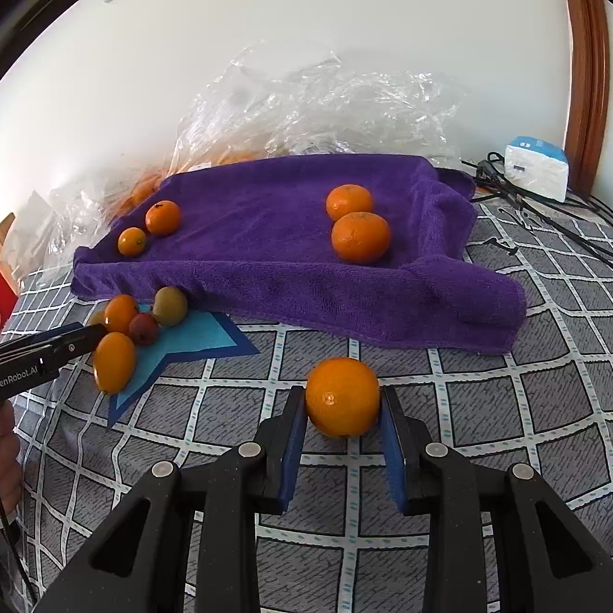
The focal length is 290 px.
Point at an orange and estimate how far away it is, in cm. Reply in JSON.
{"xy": [341, 388], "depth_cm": 10.4}
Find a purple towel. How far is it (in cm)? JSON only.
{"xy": [249, 250], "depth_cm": 22.5}
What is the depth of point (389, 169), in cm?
27.3
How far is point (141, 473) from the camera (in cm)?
10.9
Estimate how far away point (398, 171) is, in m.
0.270
